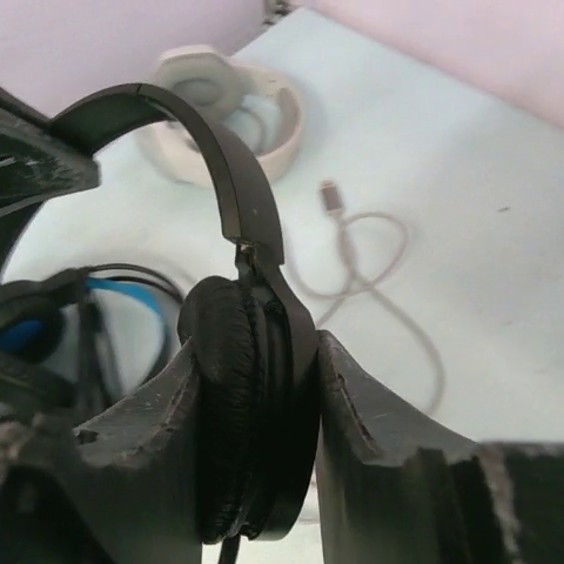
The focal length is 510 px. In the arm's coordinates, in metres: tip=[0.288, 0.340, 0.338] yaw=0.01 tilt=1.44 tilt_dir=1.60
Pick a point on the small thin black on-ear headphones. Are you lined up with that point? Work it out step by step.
Small thin black on-ear headphones: pixel (243, 326)
Where the gripper would land if lowered straight down: (261, 343)
Offset right in the image: about 0.001 m
Offset up in the image: about -0.008 m, after correcting for the viewing angle (in raw pixels, the point is above the landing spot)
Image right, in the arm's axes = (cos(yaw), sin(yaw)) = (cos(0.01), sin(0.01)) = (1.000, 0.010)
Image up, in the arm's axes = (-sin(yaw), cos(yaw)) = (-0.010, 1.000)
Move = offset right * image right + offset up * image up = 0.001 * (1.000, 0.010) + (-0.008) * (-0.010, 1.000) = (0.001, -0.008) m
Goal = tip + move = (0.288, 0.340) + (0.001, -0.008) = (0.289, 0.332) m
Distance to move = sqrt(0.001^2 + (-0.008)^2) = 0.008 m
Lined up (within 0.02 m)? 0.008 < 0.02, so yes
